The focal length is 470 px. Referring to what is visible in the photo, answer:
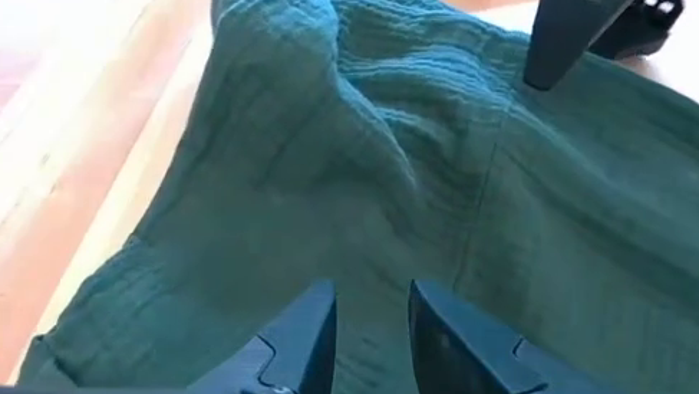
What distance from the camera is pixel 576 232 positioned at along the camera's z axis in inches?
8.10

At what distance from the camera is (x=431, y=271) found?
197 mm

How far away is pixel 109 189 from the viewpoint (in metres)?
0.233

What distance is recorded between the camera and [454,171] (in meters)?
0.216

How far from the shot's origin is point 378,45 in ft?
0.863

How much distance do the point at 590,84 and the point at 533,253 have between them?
0.354 ft

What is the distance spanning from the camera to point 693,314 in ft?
0.624

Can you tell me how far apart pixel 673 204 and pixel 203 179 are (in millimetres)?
212

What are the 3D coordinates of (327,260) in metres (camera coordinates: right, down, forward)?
(-0.009, 0.028, 0.199)

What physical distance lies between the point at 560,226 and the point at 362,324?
9.6 centimetres

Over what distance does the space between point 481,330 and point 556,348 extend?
0.121m

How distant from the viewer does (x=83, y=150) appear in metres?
0.248

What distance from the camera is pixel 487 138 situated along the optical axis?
219mm

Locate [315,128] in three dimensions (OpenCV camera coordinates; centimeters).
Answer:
(-1.6, -3.1, 21.3)

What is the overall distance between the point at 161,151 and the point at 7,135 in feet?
0.313

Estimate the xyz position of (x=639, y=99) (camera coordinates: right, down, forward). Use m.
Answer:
(0.145, -0.048, 0.244)

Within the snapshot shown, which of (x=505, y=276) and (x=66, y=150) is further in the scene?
(x=66, y=150)

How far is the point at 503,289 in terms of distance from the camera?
19.1cm

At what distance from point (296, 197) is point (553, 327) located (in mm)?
119

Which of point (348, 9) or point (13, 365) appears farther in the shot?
point (348, 9)
